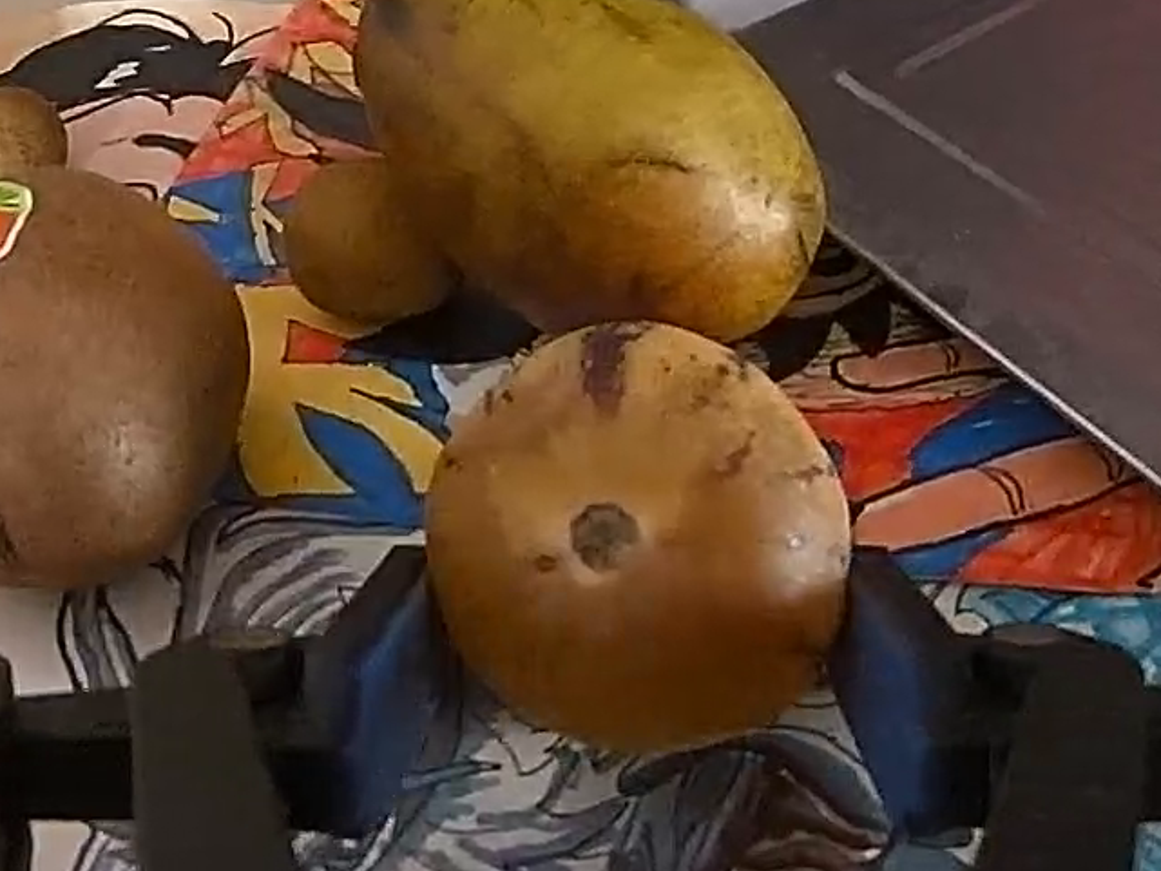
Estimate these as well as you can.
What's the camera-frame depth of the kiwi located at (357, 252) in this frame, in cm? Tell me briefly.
Maybe 20.4 cm.

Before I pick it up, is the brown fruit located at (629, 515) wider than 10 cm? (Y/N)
N

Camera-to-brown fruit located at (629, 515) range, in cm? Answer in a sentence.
The brown fruit located at (629, 515) sits about 12.7 cm away.

